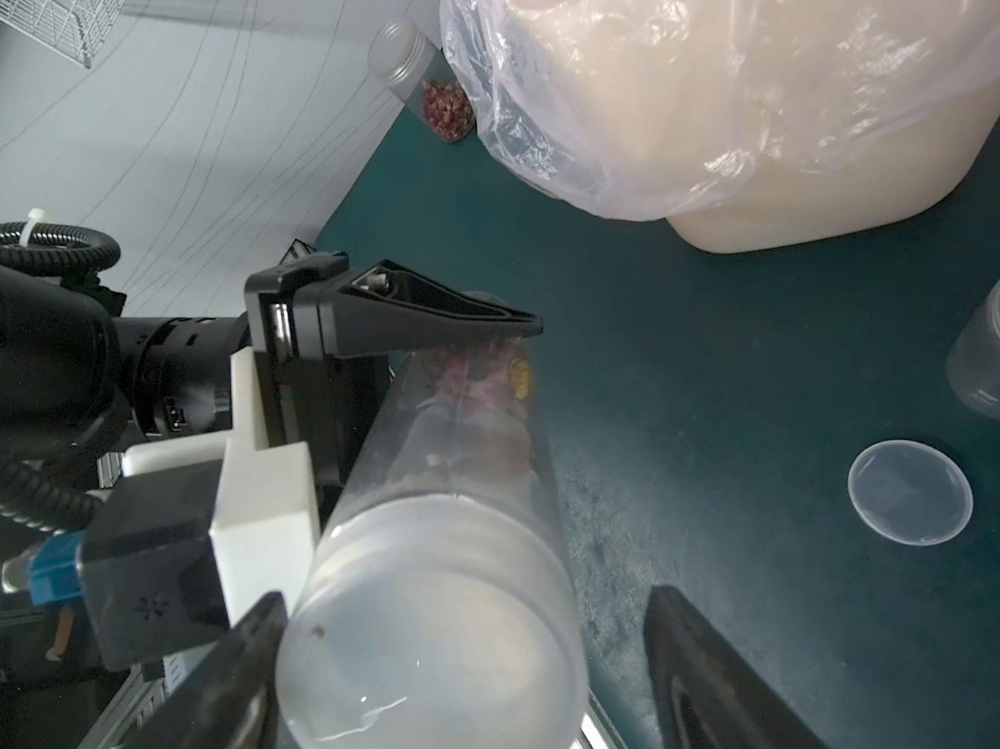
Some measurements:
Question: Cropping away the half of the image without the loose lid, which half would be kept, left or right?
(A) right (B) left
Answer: A

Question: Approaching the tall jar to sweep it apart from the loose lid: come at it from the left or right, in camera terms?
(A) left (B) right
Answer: B

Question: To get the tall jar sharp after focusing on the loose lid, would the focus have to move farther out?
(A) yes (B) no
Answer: B

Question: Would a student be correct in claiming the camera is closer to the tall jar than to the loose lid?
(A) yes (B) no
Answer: A

